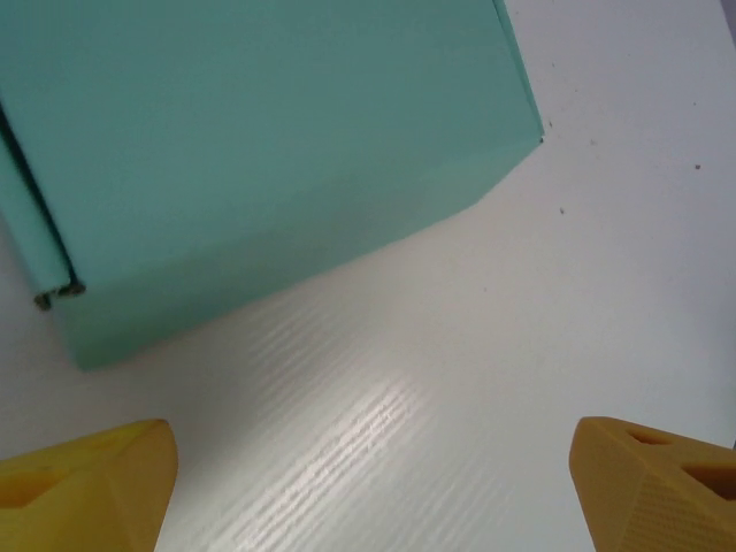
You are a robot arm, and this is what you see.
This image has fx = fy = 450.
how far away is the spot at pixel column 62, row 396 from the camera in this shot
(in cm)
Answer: I'd say 10.1 centimetres.
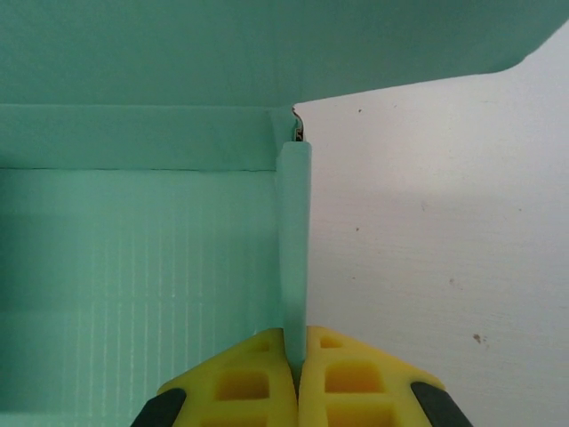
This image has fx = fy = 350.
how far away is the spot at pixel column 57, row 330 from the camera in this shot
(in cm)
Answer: I'd say 11.8 centimetres.
